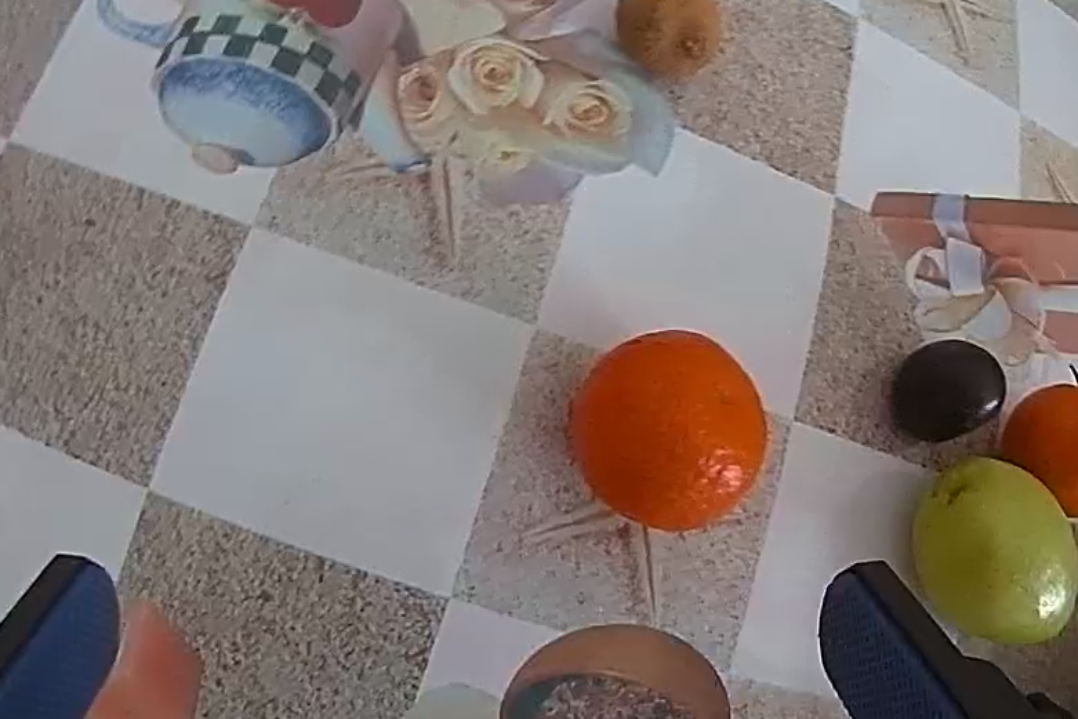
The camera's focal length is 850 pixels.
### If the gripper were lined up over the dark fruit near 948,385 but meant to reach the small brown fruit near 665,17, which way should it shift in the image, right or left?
Left

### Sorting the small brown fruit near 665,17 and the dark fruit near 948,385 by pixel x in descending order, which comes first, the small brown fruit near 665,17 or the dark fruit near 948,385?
The dark fruit

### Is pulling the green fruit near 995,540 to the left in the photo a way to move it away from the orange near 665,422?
No

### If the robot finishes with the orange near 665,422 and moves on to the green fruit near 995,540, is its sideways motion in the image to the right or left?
Right

